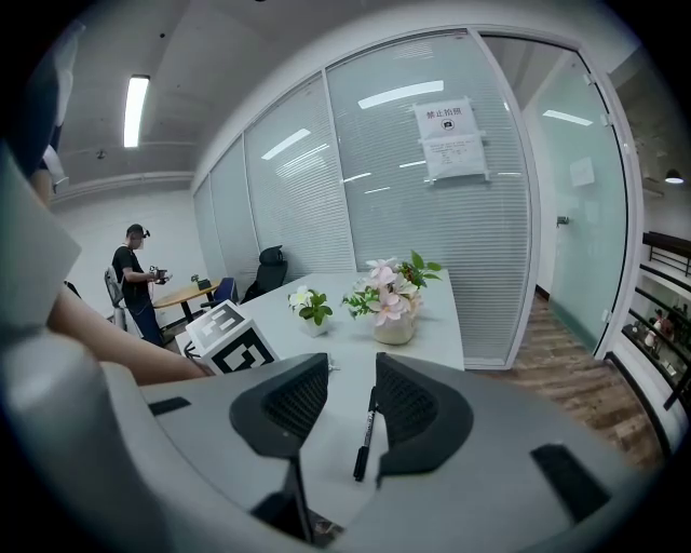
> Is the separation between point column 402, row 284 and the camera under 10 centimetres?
no
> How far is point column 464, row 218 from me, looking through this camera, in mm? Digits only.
755
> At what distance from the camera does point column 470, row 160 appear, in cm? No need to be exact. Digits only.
63
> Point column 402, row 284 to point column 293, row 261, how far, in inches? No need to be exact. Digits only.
49
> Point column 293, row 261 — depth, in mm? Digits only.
1400
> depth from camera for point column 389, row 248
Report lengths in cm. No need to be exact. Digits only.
99
